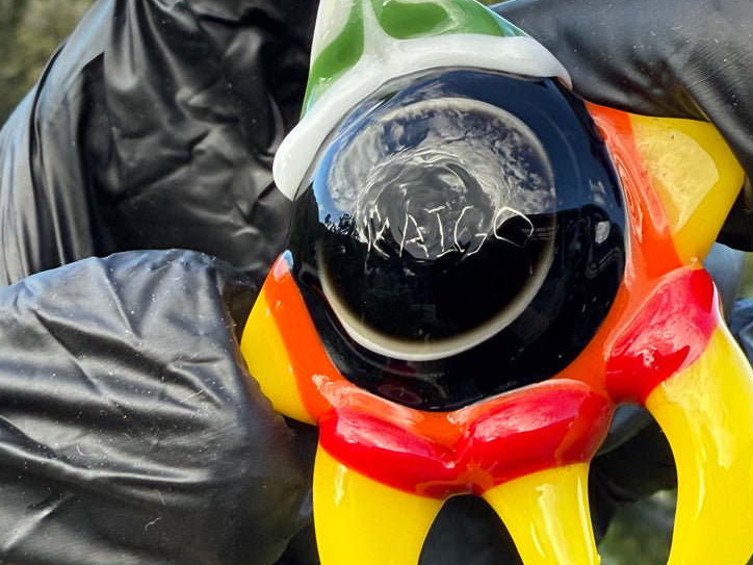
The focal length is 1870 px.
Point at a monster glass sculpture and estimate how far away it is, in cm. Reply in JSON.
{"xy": [495, 320], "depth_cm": 15.0}
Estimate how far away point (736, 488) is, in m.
0.15
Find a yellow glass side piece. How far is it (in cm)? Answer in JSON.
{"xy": [709, 484], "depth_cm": 15.3}
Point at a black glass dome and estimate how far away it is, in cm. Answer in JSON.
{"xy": [459, 237], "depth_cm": 14.8}
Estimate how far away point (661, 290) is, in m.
0.16
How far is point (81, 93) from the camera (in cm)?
20.3
